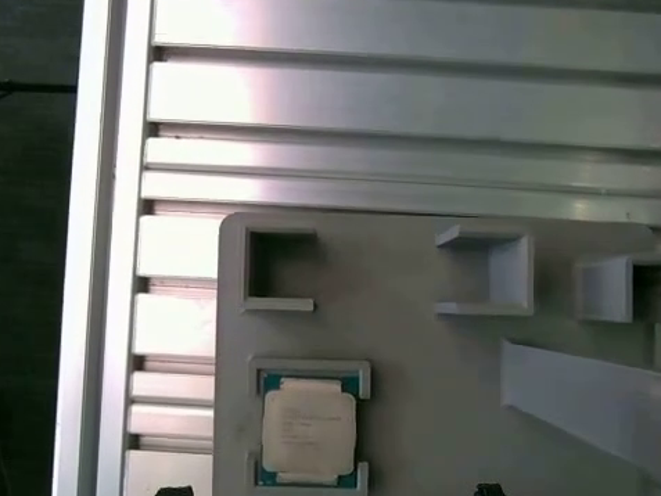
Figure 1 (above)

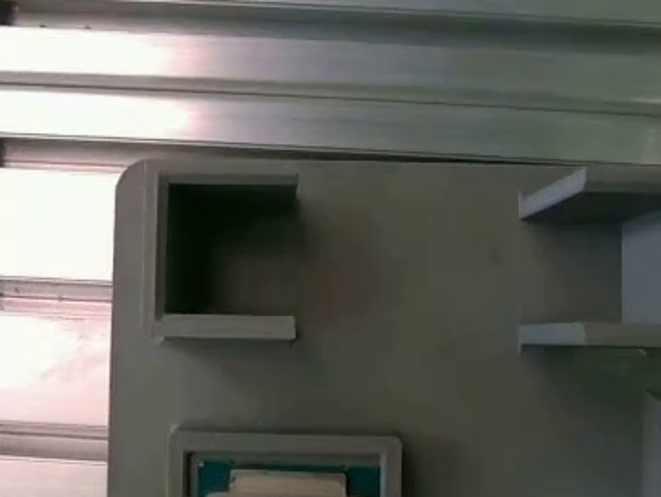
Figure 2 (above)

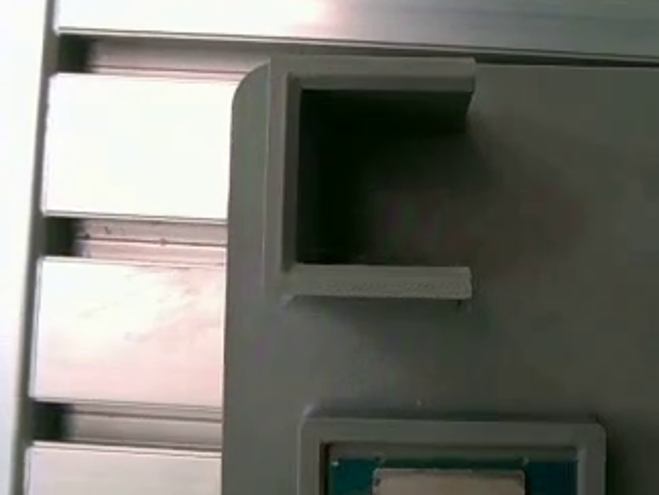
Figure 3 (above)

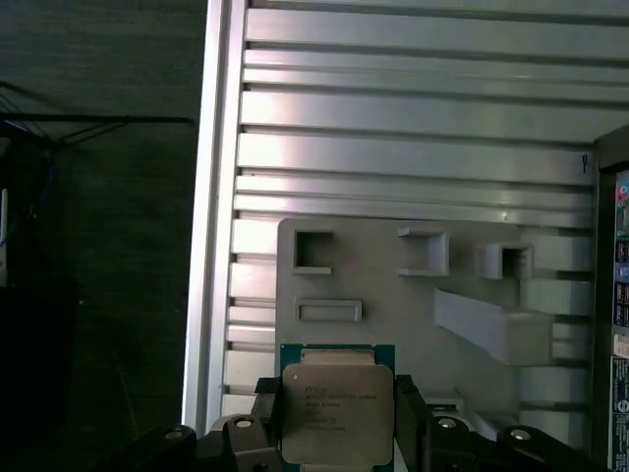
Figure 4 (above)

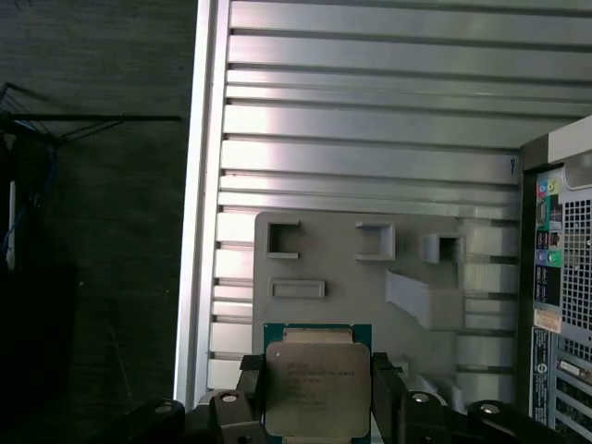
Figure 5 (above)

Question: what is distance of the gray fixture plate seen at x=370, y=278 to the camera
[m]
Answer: Maybe 0.391 m.

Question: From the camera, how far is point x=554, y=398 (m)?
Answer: The camera is 0.364 m from point x=554, y=398.

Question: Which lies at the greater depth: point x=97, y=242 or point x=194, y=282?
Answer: My answer is point x=97, y=242.

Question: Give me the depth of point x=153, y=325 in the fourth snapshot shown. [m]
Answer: I'd estimate 1.194 m.

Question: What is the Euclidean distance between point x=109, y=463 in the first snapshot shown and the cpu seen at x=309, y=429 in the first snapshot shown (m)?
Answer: Roughly 0.106 m in a straight line.

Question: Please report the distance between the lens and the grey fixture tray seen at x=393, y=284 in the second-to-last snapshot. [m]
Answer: That's 0.348 m.

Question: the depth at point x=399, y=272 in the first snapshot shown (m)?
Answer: 0.275 m.

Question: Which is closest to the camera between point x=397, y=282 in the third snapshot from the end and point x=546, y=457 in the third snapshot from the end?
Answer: It looks like point x=397, y=282 in the third snapshot from the end is nearer.

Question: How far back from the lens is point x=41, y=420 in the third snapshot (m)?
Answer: 0.182 m, roughly.

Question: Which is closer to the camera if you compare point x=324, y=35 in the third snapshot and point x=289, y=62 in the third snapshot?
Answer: Should be point x=289, y=62 in the third snapshot.

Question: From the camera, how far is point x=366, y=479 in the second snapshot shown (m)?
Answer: I'd estimate 0.178 m.

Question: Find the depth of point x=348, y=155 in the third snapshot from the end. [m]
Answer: That's 0.167 m.

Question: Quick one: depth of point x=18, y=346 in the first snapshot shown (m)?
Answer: The depth is 1.076 m.

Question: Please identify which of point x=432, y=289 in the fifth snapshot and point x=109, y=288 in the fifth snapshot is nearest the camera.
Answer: Pretty sure it's point x=432, y=289 in the fifth snapshot.

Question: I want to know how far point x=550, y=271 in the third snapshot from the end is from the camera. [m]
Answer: Its depth is about 0.162 m.

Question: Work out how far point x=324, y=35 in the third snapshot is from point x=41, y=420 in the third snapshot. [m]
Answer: approx 0.104 m

